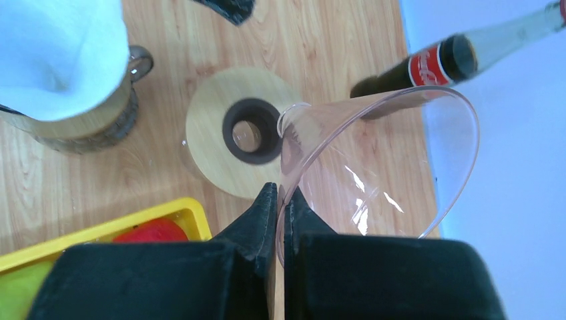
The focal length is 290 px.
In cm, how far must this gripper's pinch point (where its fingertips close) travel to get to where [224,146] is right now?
10.4

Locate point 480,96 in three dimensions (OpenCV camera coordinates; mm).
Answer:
(355, -110, 503)

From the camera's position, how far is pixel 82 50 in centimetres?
21.3

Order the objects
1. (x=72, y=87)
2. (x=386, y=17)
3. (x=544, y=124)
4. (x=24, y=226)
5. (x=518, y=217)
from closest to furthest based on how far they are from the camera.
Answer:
(x=72, y=87)
(x=24, y=226)
(x=544, y=124)
(x=518, y=217)
(x=386, y=17)

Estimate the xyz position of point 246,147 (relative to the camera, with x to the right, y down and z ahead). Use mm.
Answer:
(-31, -10, 266)

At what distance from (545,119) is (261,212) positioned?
20.75 inches

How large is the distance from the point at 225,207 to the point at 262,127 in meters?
0.156

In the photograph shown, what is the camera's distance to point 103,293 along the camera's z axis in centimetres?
3.1

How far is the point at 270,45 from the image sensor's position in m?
0.442

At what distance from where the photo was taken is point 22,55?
0.203 metres

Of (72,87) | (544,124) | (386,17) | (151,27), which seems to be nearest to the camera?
(72,87)

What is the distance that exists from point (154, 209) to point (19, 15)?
0.597ft

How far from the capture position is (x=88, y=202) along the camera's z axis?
12.31 inches

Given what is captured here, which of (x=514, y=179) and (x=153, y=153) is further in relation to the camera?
(x=514, y=179)

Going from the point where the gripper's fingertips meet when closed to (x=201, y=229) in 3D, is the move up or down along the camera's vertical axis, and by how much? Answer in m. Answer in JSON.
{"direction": "down", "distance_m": 0.058}

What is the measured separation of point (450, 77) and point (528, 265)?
0.355 m

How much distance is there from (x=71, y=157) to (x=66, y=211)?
5.9 centimetres

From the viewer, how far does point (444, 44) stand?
0.353 m

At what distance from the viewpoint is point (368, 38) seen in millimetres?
541

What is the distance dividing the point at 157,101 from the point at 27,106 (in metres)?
0.207

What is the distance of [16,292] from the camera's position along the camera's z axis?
0.239 meters

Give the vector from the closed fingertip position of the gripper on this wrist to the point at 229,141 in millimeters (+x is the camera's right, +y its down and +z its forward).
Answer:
(-37, -32, 93)

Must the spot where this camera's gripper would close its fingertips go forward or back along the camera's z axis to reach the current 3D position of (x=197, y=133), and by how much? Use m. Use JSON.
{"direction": "forward", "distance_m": 0.083}

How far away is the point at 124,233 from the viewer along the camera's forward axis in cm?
28.1

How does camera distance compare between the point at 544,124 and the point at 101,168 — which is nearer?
the point at 101,168

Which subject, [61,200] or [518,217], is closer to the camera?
[61,200]

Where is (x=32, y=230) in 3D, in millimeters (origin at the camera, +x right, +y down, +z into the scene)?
(-252, 73, 288)
